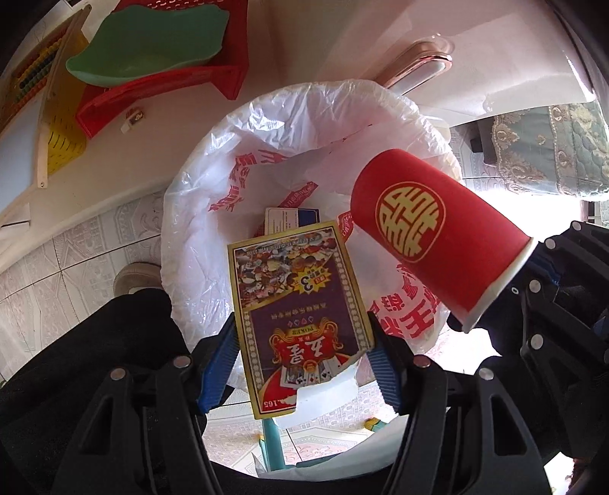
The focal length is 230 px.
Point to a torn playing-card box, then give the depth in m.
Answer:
[300,304], 0.103 m

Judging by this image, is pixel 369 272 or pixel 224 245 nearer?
pixel 224 245

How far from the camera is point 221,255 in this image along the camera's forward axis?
20.3cm

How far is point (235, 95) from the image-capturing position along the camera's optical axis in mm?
188

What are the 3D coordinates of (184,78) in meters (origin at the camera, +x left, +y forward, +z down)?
(0.112, 0.154, -0.170)

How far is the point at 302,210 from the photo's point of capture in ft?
1.139

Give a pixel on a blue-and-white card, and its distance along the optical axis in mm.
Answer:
[293,219], 350 mm

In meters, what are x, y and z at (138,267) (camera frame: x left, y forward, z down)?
(0.280, 0.332, 0.019)

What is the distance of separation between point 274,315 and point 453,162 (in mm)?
184

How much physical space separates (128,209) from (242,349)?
15.20 inches

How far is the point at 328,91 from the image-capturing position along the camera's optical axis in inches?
5.10

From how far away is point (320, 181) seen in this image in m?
0.266

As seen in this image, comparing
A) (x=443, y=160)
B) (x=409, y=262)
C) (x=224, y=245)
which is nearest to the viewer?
(x=409, y=262)

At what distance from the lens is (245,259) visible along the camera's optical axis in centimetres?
11.6

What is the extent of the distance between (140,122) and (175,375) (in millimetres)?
321

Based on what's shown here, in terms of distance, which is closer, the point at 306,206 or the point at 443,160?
the point at 443,160

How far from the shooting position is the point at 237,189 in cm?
21.3

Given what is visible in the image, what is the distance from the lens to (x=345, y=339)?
0.312 feet

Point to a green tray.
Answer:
(149, 41)

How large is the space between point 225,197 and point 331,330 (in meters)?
0.153
